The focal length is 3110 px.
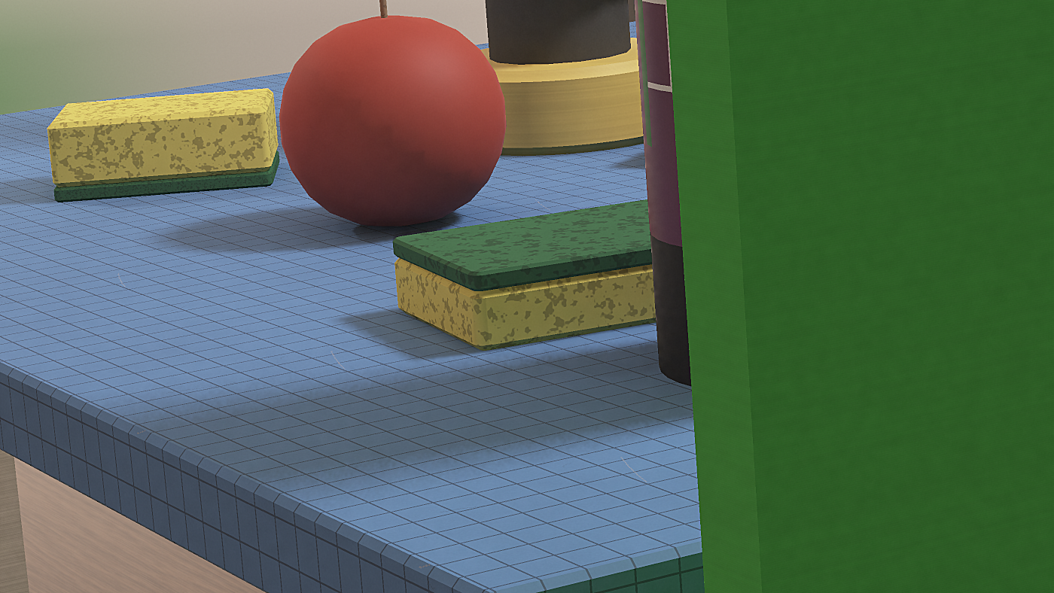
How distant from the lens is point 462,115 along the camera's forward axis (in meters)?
1.108

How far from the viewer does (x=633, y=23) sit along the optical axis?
5.460ft

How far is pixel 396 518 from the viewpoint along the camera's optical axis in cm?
76.3

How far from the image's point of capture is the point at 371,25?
1122 mm

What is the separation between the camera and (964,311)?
58.8cm

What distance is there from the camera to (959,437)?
59.2 centimetres

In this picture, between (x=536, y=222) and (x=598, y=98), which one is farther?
(x=598, y=98)

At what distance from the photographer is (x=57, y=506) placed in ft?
13.837

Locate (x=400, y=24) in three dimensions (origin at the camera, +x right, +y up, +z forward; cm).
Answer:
(-4.6, 9.8, 112.0)

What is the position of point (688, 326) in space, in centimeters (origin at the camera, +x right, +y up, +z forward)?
(3.0, -0.6, 58.2)

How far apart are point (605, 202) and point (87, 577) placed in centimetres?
281.0

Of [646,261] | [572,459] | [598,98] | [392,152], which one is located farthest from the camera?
[598,98]

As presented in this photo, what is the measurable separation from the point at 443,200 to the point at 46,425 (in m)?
0.229

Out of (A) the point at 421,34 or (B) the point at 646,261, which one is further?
(A) the point at 421,34

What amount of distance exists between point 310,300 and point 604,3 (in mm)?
303

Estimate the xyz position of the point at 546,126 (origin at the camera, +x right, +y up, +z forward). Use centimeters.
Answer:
(0.8, 6.9, 126.5)

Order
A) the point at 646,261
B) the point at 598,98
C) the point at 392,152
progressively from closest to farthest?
the point at 646,261
the point at 392,152
the point at 598,98

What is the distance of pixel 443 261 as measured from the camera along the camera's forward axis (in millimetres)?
950

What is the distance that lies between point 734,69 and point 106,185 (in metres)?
0.720

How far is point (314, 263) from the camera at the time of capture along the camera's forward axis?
1086 mm

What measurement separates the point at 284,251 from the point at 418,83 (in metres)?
0.077

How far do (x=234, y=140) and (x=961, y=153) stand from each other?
0.689m

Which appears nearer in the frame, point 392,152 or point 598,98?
point 392,152
